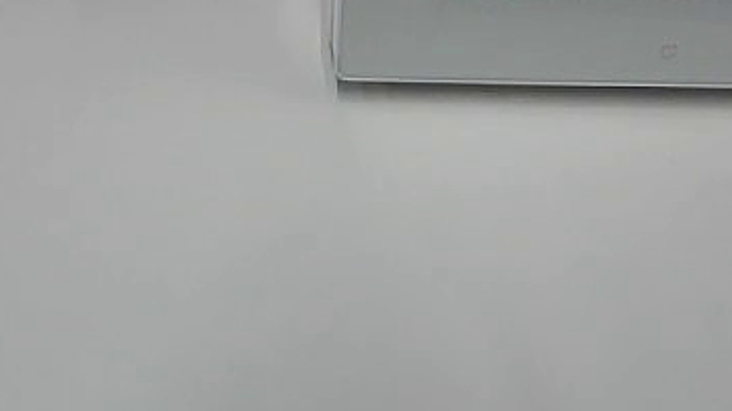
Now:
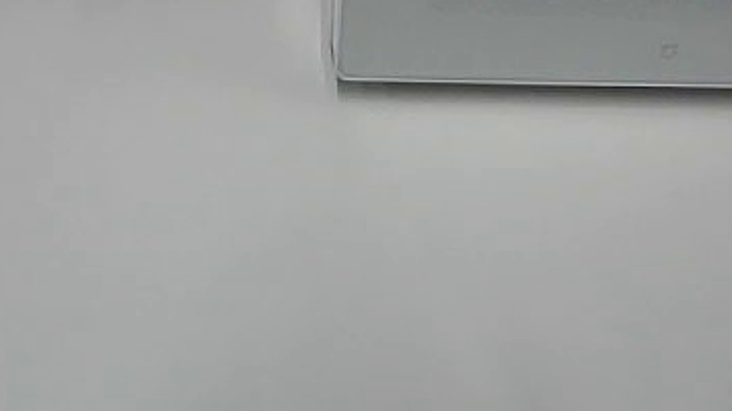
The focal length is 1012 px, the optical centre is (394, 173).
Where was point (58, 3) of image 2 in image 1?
[57, 3]
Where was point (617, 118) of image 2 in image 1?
[618, 118]
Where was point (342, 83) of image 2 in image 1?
[342, 83]
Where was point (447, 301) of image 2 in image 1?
[446, 302]
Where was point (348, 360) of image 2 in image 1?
[347, 362]
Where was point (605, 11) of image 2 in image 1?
[605, 11]
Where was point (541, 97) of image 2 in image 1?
[541, 98]
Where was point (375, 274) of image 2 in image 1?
[374, 275]
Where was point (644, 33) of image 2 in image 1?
[644, 34]
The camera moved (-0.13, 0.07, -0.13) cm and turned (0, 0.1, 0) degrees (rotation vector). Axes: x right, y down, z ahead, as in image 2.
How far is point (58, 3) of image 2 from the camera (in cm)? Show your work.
Same point in image 1: (57, 3)
Lens distortion: small
Corrected for the turn = (57, 3) rotated by (0, -0.1, 0) degrees = (55, 3)
Shift in x = 55 - 58 = -3 px, too small to triangulate
Depth ≈ 56.9 cm
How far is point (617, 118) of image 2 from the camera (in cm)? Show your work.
Same point in image 1: (618, 118)
Lens distortion: small
Corrected for the turn = (618, 118) rotated by (0, -0.1, 0) degrees = (616, 118)
Shift in x = 616 - 617 = -1 px, too small to triangulate
Depth ≈ 53.2 cm
